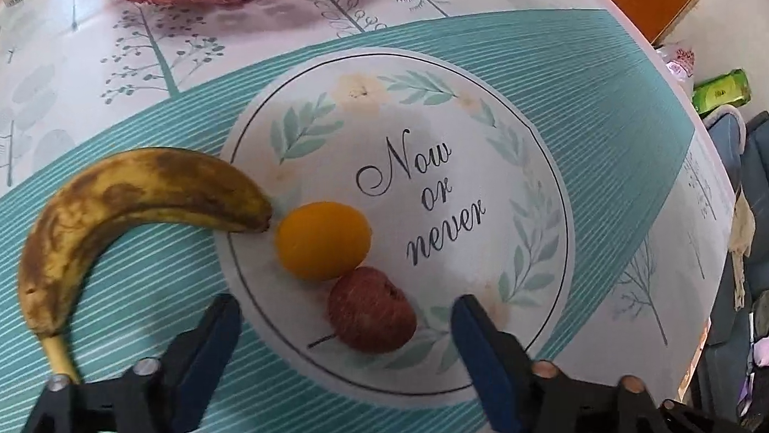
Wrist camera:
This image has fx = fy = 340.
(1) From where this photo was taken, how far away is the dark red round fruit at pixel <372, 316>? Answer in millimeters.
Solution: Around 114 millimeters
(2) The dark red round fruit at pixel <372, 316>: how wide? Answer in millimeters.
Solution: Around 30 millimeters
